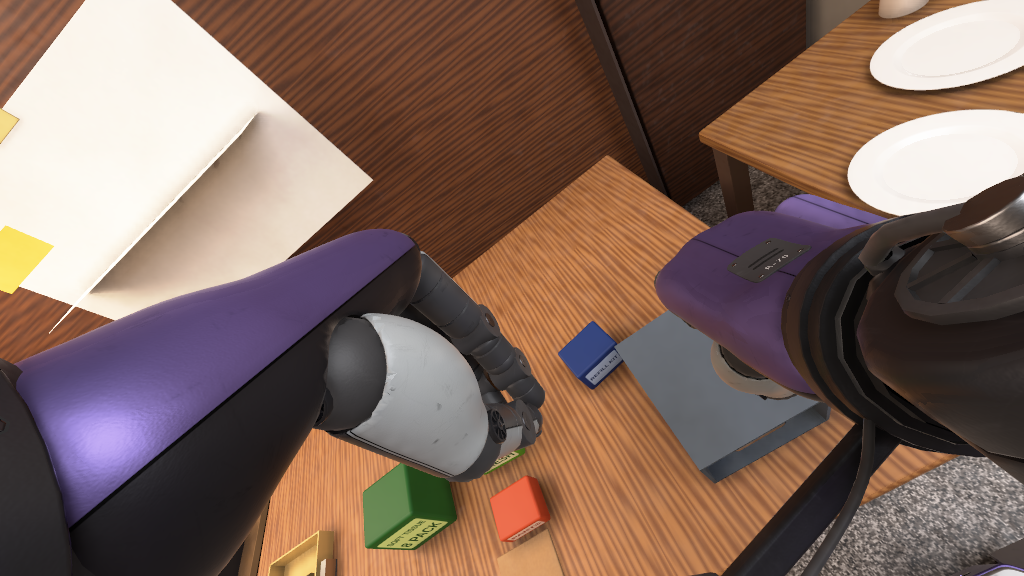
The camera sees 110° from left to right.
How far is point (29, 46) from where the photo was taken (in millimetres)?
950

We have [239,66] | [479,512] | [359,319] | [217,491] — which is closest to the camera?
[217,491]

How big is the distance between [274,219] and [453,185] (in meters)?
0.676

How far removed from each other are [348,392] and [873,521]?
1502 mm

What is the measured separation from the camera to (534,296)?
1.144 meters

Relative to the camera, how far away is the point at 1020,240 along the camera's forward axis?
7.3 cm

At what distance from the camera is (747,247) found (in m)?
0.246

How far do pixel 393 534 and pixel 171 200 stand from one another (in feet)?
3.758

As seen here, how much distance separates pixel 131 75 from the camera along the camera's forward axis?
892 millimetres

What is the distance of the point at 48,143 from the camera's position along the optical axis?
3.026ft

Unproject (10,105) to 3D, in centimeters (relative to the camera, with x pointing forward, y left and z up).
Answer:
(86.1, 119.7, 43.6)

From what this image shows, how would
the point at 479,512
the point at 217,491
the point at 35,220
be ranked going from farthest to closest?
the point at 35,220, the point at 479,512, the point at 217,491

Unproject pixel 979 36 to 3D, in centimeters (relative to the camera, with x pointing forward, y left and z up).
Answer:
(74.0, -95.9, 51.6)

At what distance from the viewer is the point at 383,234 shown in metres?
0.185

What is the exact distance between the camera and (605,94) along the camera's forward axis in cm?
150.6

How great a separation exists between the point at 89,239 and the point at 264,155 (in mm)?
580

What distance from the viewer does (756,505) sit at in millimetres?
607

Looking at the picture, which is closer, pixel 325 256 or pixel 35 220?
pixel 325 256

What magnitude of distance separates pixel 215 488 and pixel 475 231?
1.686 m

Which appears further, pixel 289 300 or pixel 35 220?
pixel 35 220

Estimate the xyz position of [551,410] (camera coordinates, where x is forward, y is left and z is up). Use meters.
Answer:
(0.906, -0.099, -0.308)

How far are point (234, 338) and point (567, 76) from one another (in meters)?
1.596

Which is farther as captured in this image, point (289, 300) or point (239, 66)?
point (239, 66)
